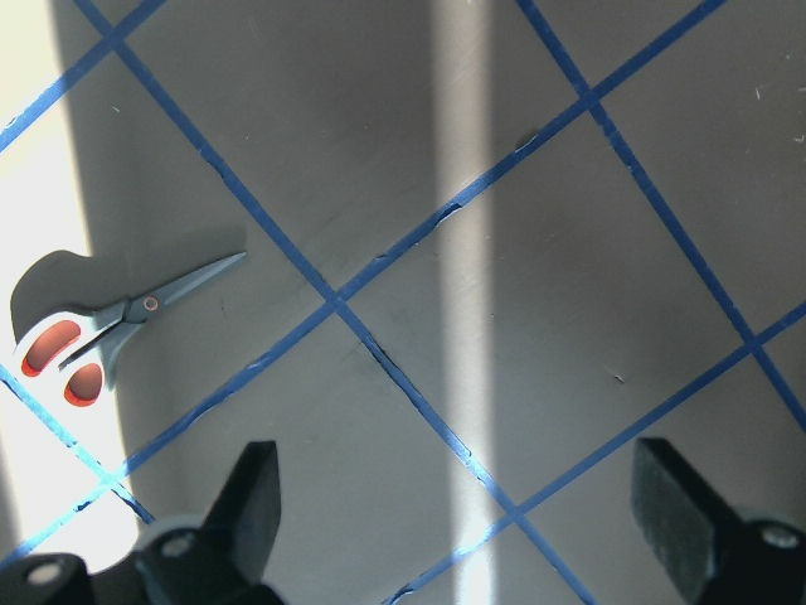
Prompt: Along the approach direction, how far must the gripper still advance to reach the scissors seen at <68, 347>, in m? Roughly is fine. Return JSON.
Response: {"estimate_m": 0.27}

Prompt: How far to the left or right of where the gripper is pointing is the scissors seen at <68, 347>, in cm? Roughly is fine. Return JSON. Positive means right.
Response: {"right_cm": -27}

